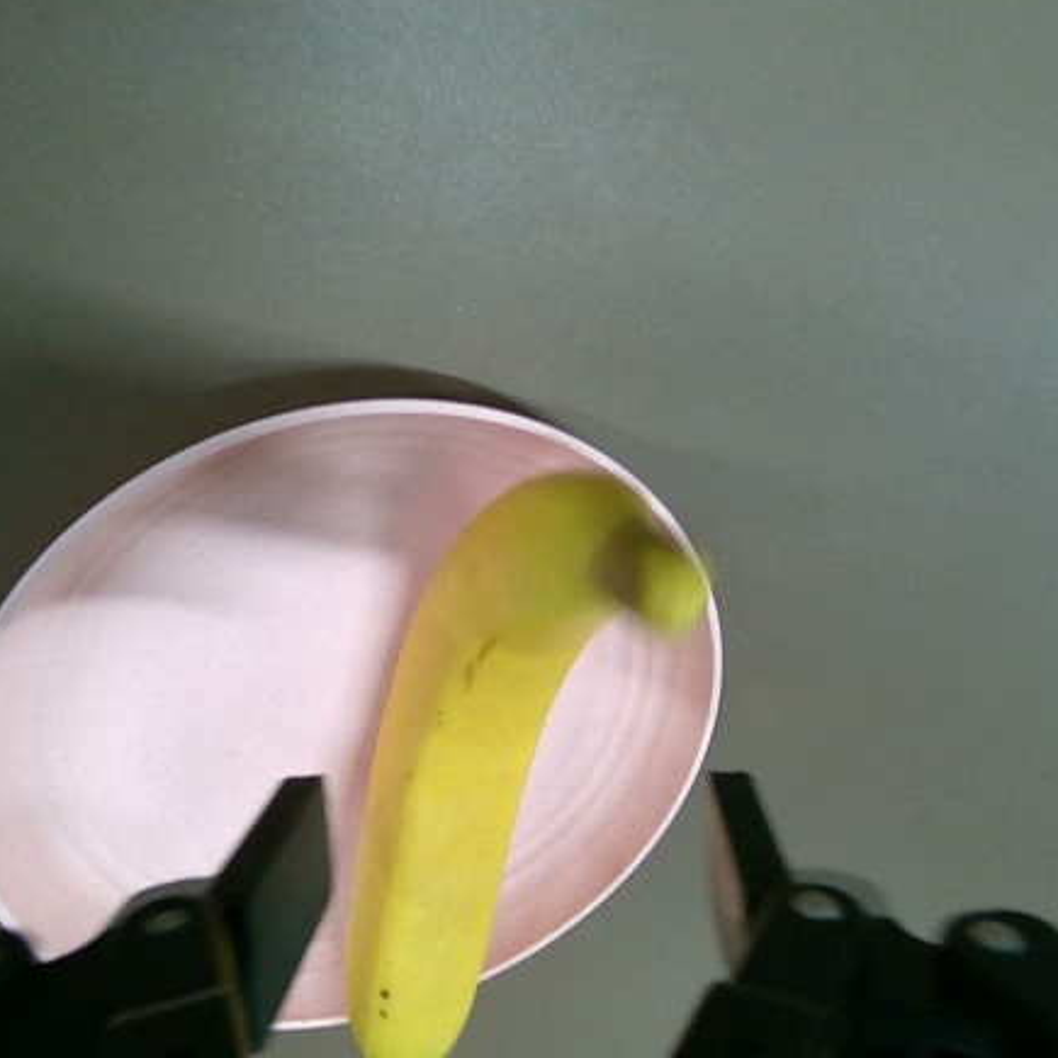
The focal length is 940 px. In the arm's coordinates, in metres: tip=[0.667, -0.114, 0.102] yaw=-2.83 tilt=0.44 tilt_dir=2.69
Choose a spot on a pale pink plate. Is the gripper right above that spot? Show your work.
Pale pink plate: at (161, 643)
Spot straight below the gripper: (421, 584)
Error right in the picture: about -0.063 m
Error up in the picture: about -0.005 m
Picture right, in the arm's axes = (cos(yaw), sin(yaw)) = (cos(-2.83), sin(-2.83)) = (-0.952, -0.307)
Picture up, in the arm's axes = (-sin(yaw), cos(yaw)) = (0.307, -0.952)
Move = error right * picture right + error up * picture up = -0.063 * (-0.952, -0.307) + (-0.005) * (0.307, -0.952) = (0.058, 0.024) m
New position = tip + move = (0.667, -0.114) + (0.058, 0.024) = (0.725, -0.090) m
Length of the move = sqrt(0.058^2 + 0.024^2) = 0.063 m
Lined up (within 0.02 m)? 0.063 >= 0.02, so no
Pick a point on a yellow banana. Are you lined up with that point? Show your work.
Yellow banana: at (487, 743)
Spot straight below the gripper: (421, 584)
Error right in the picture: about 0.008 m
Error up in the picture: about -0.028 m
Picture right, in the arm's axes = (cos(yaw), sin(yaw)) = (cos(-2.83), sin(-2.83)) = (-0.952, -0.307)
Picture up, in the arm's axes = (-sin(yaw), cos(yaw)) = (0.307, -0.952)
Move = error right * picture right + error up * picture up = 0.008 * (-0.952, -0.307) + (-0.028) * (0.307, -0.952) = (-0.016, 0.024) m
New position = tip + move = (0.667, -0.114) + (-0.016, 0.024) = (0.651, -0.090) m
Length of the move = sqrt((-0.016)^2 + 0.024^2) = 0.029 m
Lined up (within 0.02 m)? 0.029 >= 0.02, so no
